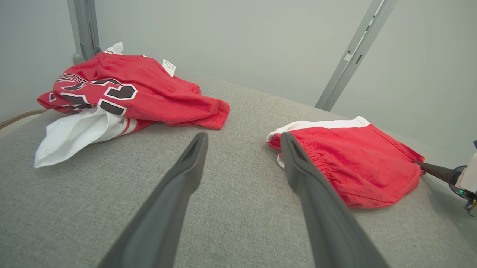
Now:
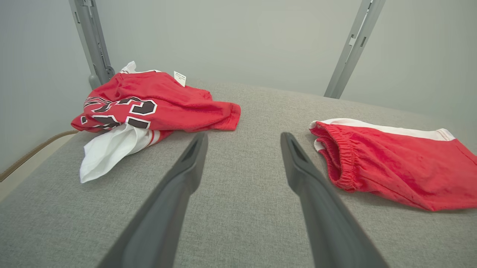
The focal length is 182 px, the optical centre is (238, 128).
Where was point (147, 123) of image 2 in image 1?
[122, 109]
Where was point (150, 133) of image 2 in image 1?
[125, 121]
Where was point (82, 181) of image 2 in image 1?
[36, 165]
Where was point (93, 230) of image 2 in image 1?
[40, 224]
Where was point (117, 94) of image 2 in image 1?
[95, 74]
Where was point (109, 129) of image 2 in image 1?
[78, 111]
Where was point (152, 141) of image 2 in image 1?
[127, 130]
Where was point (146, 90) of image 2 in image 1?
[128, 73]
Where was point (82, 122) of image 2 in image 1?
[50, 99]
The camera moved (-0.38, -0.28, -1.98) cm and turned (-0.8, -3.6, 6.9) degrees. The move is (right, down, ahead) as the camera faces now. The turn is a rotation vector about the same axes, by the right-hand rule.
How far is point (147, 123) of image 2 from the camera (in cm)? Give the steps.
Match in image 1: (122, 109)
Lens distortion: small
Corrected for the turn = (122, 109) rotated by (0.8, 3.6, -6.9) degrees = (136, 120)
Disparity in x = 136 − 147 = -11 px
Pixels from centre = 136 − 238 = -102 px
Depth = (focal length × move right − pixels from centre × move ahead) ÷ disparity = (182 × (-0.38) − (-102) × (-1.98)) ÷ (-11) = (-69.16 − 201.96) ÷ (-11) = -271.12 ÷ (-11) = 24.6 cm
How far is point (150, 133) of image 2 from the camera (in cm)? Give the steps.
Match in image 1: (125, 121)
Lens distortion: small
Corrected for the turn = (125, 121) rotated by (0.8, 3.6, -6.9) degrees = (140, 131)
Disparity in x = 140 − 150 = -10 px
Pixels from centre = 140 − 238 = -98 px
Depth = (focal length × move right − pixels from centre × move ahead) ÷ disparity = (182 × (-0.38) − (-98) × (-1.98)) ÷ (-10) = (-69.16 − 194.04) ÷ (-10) = -263.2 ÷ (-10) = 26.3 cm
